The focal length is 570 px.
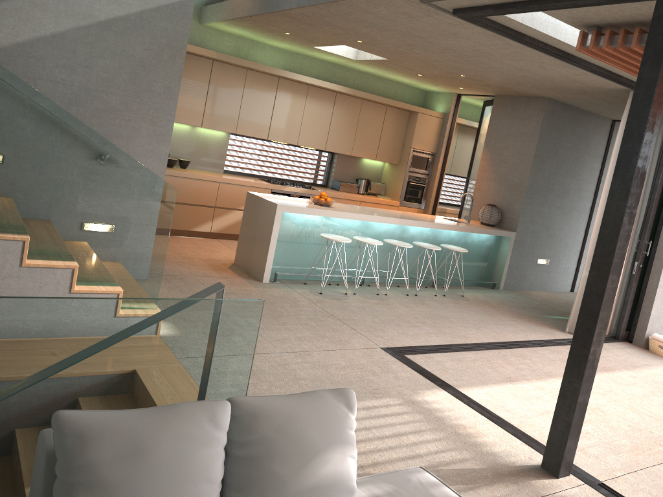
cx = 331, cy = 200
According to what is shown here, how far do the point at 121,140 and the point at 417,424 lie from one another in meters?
3.56

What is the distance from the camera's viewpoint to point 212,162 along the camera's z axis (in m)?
8.61

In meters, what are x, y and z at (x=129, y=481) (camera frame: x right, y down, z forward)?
(-0.51, 0.71, 1.44)

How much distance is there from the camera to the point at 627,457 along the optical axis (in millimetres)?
3890

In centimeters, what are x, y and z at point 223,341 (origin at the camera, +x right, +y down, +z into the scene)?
(-44, 57, 232)

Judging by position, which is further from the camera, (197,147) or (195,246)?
(197,147)

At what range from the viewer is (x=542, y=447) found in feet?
12.2

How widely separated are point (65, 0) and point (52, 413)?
12.9 ft

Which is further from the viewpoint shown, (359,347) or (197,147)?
(197,147)

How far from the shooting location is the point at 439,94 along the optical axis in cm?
1029

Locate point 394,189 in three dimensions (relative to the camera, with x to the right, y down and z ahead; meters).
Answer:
(1.11, -0.20, 10.10)

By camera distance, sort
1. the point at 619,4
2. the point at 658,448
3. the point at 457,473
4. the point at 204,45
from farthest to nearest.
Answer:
the point at 204,45, the point at 658,448, the point at 619,4, the point at 457,473

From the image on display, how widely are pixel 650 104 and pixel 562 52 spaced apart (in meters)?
2.42

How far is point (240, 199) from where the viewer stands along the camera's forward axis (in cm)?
829

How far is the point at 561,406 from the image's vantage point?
134 inches

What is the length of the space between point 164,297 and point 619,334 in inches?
213

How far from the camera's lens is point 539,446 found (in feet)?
12.2

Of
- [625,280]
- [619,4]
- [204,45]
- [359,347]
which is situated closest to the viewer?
[619,4]

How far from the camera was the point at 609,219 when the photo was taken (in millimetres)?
3285

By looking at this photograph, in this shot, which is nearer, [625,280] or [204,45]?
[625,280]

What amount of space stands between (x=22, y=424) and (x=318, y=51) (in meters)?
7.14

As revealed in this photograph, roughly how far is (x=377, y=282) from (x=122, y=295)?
404 cm

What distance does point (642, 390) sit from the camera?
5.35 meters
